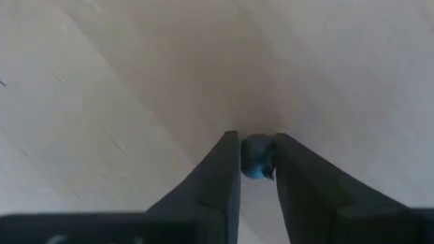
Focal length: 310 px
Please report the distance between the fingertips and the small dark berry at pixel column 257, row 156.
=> 1.1 centimeters
